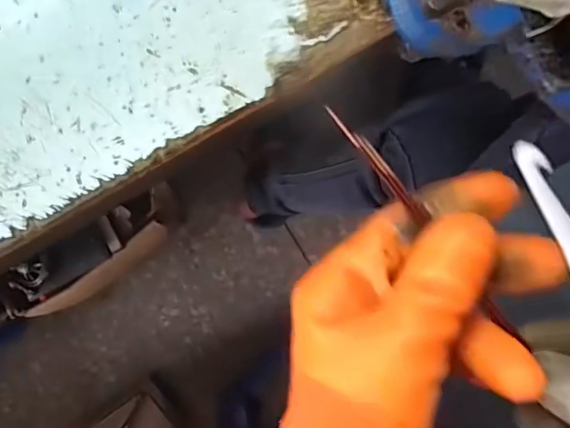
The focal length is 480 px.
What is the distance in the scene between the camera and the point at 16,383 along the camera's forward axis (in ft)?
2.965

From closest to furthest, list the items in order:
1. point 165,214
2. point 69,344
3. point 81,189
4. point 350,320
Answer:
point 81,189, point 350,320, point 165,214, point 69,344

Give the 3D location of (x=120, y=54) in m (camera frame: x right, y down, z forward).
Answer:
(-0.075, -0.073, 0.207)

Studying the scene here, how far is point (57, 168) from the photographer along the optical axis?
0.663ft

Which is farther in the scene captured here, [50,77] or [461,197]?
[461,197]

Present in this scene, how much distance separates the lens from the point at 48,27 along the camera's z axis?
0.205 m

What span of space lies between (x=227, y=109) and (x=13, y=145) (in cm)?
10.0

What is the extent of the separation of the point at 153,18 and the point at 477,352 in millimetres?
212

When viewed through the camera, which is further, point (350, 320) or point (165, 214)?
point (165, 214)

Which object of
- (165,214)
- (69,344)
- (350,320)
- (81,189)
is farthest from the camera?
(69,344)

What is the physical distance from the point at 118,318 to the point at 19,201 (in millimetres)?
769

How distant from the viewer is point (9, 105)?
0.202 m

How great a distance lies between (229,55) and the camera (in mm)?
211

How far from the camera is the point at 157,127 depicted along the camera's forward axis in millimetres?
206

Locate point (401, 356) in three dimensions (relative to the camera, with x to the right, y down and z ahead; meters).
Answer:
(0.046, 0.059, 0.214)

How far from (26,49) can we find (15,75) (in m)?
0.013

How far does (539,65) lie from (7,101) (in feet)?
0.705

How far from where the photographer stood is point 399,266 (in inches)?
9.57

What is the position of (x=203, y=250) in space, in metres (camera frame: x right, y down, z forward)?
(-0.164, 0.072, 0.936)

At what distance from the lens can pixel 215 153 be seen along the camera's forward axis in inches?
35.67

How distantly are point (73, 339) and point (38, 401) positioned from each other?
18.2cm

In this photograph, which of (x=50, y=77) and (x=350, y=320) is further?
(x=350, y=320)

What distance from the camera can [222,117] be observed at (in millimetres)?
210
